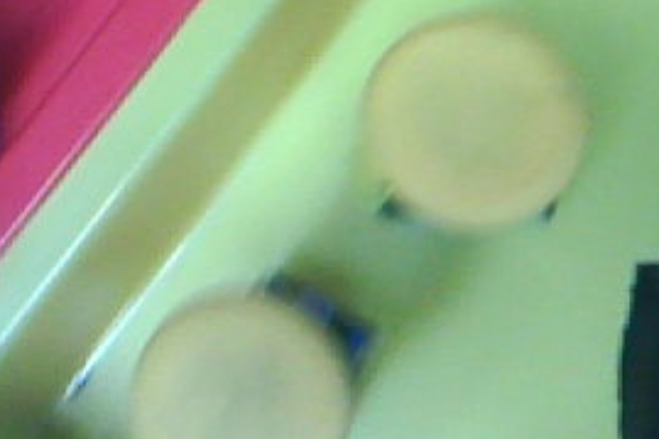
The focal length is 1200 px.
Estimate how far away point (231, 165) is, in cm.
28.7
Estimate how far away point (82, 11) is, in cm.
30.4
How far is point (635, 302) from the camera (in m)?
0.111
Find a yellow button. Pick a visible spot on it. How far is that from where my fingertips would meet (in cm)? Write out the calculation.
Where the fingertips would meet: pixel (248, 374), depth ≈ 11.7 cm
Yellow button: pixel (474, 114), depth ≈ 20.8 cm
Ahead = object depth - fingertip depth = 20.8 - 11.7 = 9.1 cm
Right of the fingertips ≈ 4.1 cm
Down from the fingertips ≈ -2.0 cm
Distance = √(ahead² + right² + down²) = √(9.1² + 4.1² + (-2.0)²) = 10.2 cm
